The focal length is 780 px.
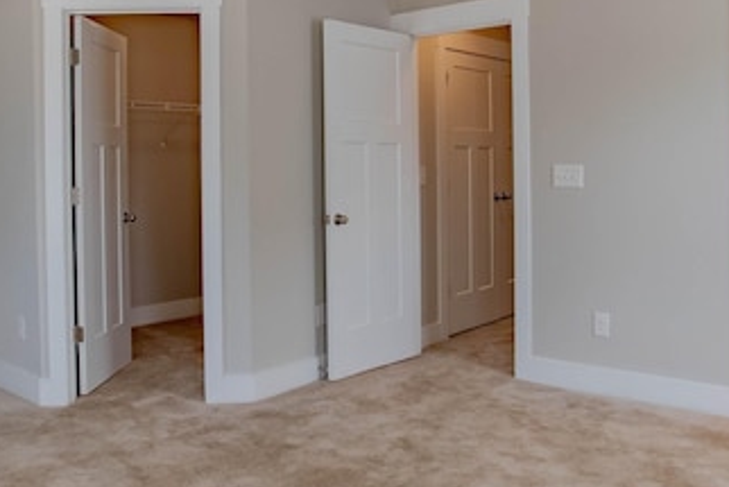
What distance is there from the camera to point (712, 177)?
3556 mm

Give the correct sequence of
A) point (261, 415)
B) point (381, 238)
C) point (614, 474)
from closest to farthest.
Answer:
point (614, 474) < point (261, 415) < point (381, 238)

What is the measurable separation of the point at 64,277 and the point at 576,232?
2.56 meters

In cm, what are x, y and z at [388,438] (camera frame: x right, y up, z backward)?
(10, -80, -334)

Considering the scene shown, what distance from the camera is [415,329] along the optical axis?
4702 mm

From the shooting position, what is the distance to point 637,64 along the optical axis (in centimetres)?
371

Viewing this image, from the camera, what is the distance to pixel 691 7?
11.6 ft

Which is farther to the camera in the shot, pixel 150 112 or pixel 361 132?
pixel 150 112

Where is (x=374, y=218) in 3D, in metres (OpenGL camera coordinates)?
(0.05, 0.15, -4.37)

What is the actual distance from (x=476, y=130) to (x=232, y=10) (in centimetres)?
225

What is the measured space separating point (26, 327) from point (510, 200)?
3434 millimetres

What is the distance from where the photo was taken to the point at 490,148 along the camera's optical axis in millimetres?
5585

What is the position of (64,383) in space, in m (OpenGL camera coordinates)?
(-1.46, -0.67, -3.82)

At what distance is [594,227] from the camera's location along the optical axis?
392cm

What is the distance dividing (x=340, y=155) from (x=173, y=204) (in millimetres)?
2226

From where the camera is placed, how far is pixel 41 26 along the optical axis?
3685 millimetres

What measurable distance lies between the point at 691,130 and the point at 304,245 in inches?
77.7

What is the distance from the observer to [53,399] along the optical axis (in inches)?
150

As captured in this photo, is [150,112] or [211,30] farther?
[150,112]

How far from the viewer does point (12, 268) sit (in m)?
4.04

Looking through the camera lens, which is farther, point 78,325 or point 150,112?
point 150,112

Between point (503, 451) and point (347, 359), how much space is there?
1254mm

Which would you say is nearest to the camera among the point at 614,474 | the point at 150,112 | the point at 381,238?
the point at 614,474
